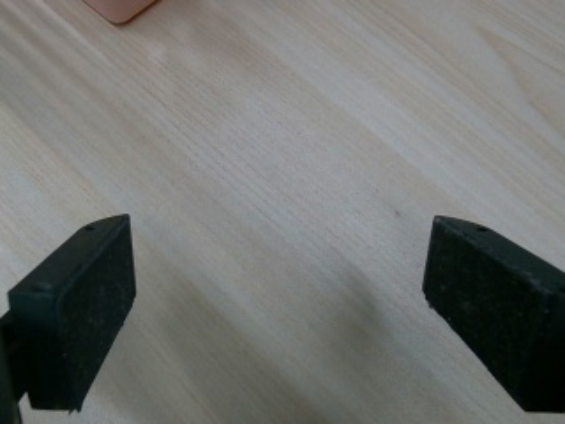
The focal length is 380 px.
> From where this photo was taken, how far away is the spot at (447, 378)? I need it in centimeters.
Somewhere near 12.0cm.
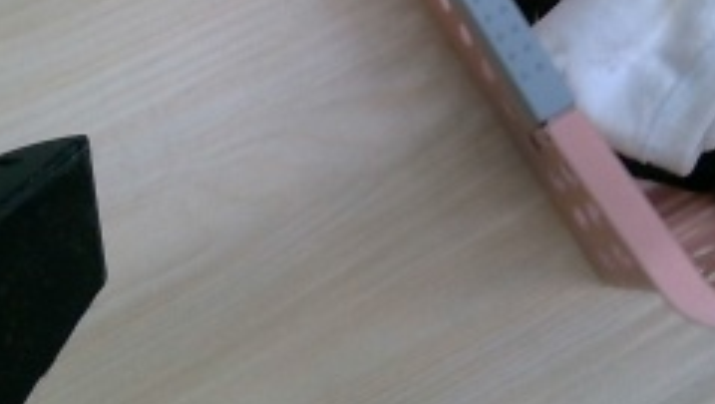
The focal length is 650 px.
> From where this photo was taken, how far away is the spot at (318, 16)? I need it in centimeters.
Somewhere near 25.3cm.
